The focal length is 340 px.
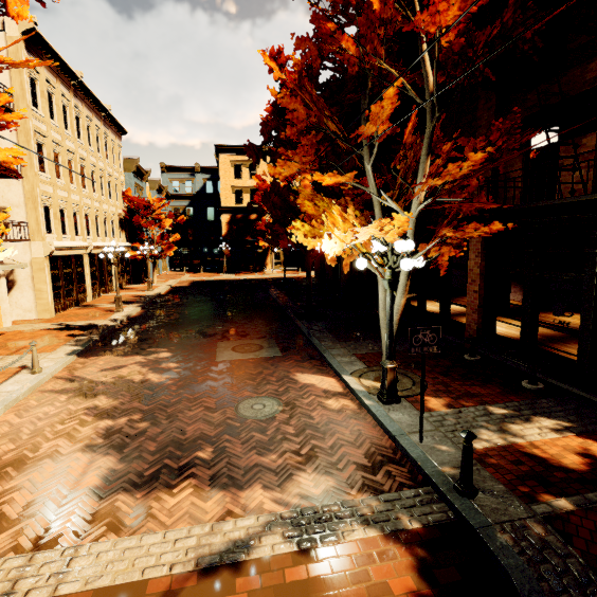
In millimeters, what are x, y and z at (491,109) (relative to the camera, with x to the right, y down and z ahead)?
(5378, -5274, 9361)

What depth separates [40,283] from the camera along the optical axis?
1606 cm

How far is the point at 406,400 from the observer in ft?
24.4

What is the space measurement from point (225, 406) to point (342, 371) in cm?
320

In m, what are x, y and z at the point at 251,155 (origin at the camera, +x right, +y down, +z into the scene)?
(-2.24, -6.82, 15.81)

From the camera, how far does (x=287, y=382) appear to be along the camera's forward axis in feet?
28.8

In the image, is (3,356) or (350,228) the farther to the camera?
(3,356)

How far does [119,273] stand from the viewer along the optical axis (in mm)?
27555

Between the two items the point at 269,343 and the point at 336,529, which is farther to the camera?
the point at 269,343

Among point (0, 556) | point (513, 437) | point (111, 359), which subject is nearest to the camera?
point (0, 556)

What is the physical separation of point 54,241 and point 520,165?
19818 millimetres

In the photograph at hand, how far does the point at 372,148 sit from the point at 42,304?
18.3m

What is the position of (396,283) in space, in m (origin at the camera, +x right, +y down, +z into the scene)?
(1.98, -0.32, 6.88)

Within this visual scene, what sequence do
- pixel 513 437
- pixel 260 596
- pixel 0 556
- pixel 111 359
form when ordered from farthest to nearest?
pixel 111 359, pixel 513 437, pixel 0 556, pixel 260 596

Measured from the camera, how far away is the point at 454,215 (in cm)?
768

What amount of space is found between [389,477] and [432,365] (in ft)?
16.1

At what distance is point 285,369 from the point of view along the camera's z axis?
31.6 ft

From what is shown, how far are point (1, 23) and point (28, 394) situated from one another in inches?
676

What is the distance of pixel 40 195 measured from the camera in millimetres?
15833

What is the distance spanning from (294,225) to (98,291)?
20.2 m

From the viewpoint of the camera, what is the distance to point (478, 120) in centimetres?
985

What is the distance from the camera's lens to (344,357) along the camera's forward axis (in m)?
10.2

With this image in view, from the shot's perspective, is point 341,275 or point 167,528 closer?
point 167,528
